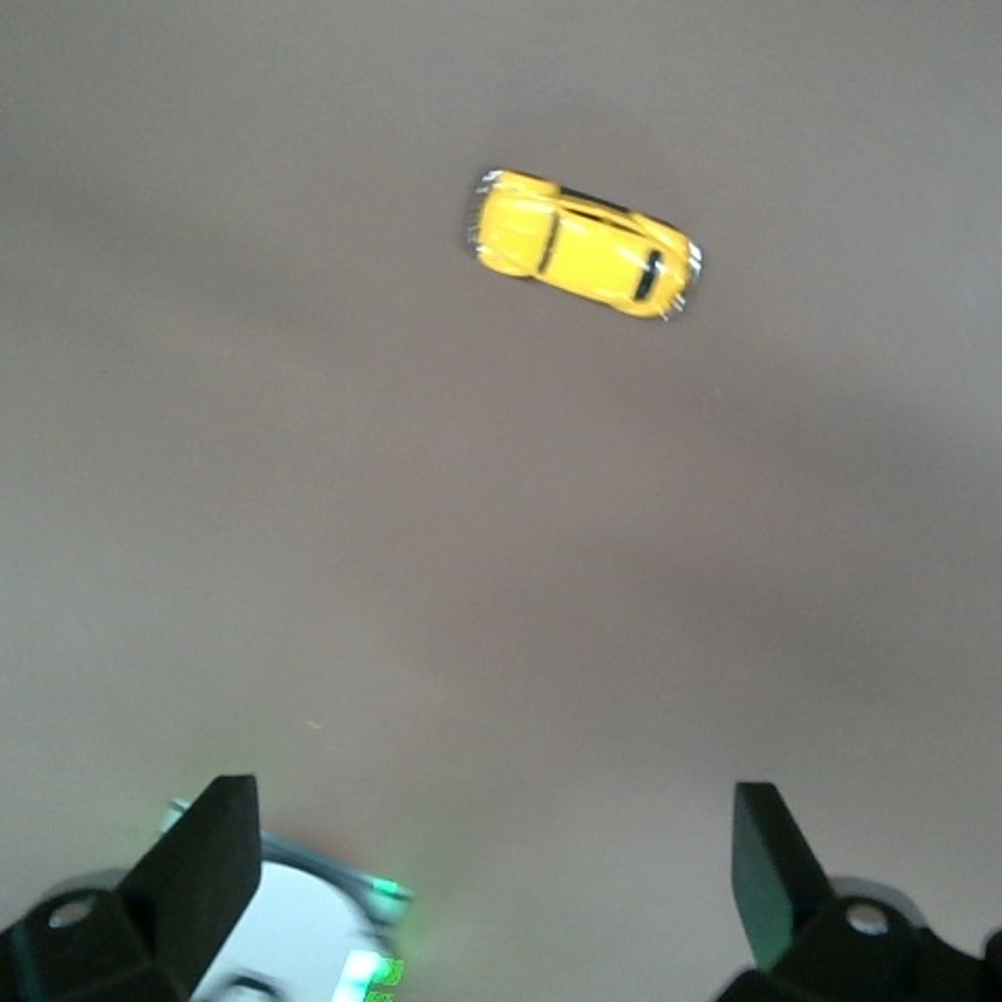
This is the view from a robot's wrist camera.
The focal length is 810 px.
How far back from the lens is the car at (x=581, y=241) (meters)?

0.376 meters.

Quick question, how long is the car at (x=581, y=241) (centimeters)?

10.8 centimeters.

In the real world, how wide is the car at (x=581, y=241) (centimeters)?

4.3 centimeters.

